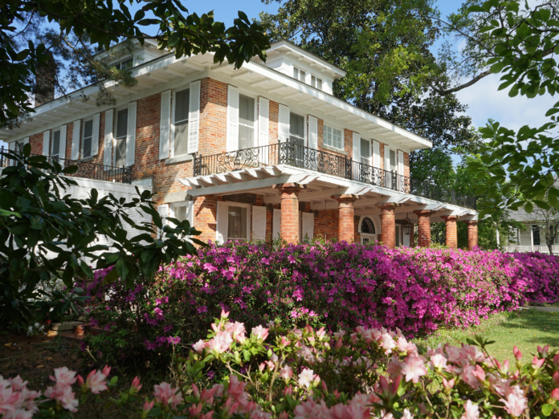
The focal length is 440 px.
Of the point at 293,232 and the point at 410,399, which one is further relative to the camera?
the point at 293,232

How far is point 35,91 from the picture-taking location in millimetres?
10380

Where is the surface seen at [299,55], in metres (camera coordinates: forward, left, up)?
(19.12, -0.89, 6.67)

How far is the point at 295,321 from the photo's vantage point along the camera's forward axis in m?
5.52

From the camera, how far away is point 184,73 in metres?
14.2

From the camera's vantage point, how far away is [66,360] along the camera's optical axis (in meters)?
5.87

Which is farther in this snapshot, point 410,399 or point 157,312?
point 157,312

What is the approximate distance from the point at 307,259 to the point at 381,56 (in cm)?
2532

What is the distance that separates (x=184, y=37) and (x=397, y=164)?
1902 cm

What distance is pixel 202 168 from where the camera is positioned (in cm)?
1373

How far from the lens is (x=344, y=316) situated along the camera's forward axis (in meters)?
6.10

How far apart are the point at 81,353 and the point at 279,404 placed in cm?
397

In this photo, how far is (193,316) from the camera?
17.3 feet

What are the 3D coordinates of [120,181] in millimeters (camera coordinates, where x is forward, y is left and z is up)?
(15812, 5688, 994)

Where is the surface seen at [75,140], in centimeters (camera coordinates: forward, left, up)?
(1815, 838, 283)

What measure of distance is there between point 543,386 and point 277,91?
1442 cm

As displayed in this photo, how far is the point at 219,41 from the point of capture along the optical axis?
4608 millimetres

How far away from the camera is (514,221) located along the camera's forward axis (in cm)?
2927

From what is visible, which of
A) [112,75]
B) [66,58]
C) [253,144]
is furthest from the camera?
[253,144]

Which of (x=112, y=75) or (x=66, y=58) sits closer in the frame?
(x=66, y=58)

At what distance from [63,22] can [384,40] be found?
28.0 m

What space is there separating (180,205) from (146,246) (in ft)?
39.3

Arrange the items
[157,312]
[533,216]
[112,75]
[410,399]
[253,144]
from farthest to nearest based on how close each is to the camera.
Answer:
1. [533,216]
2. [253,144]
3. [112,75]
4. [157,312]
5. [410,399]
